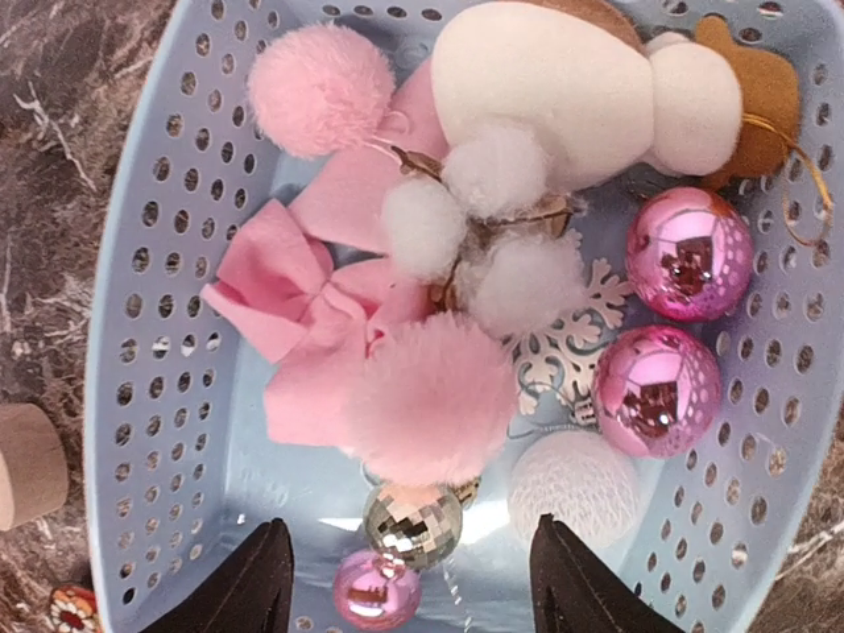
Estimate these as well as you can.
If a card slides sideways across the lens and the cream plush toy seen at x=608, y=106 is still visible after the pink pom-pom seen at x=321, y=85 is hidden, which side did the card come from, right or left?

left

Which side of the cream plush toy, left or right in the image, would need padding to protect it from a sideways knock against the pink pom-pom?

left

